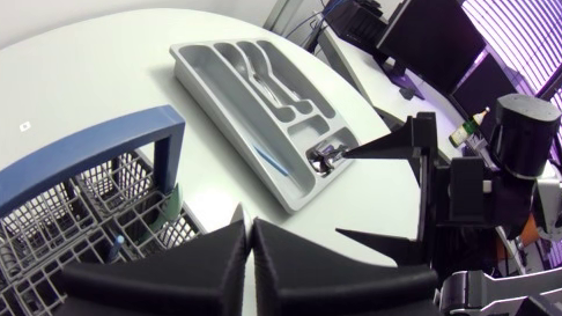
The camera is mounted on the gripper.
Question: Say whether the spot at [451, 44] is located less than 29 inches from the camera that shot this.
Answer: Nope

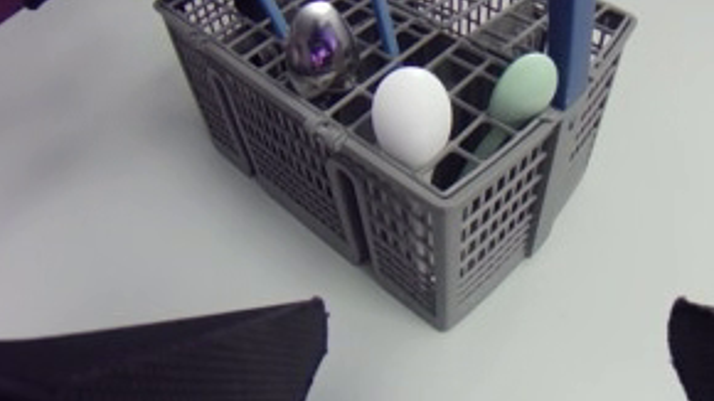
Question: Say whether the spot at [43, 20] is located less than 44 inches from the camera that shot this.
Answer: Yep

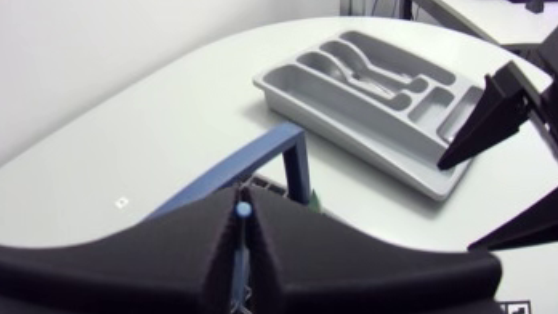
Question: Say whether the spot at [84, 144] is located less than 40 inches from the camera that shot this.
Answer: Yep

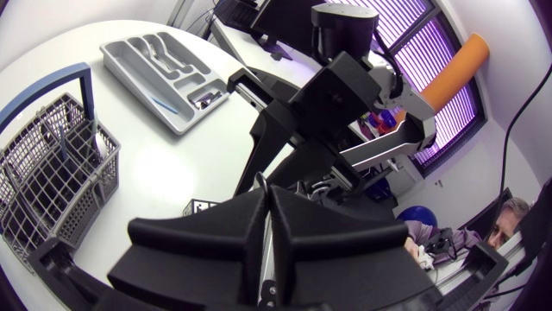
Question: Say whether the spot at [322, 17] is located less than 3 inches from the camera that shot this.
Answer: Nope

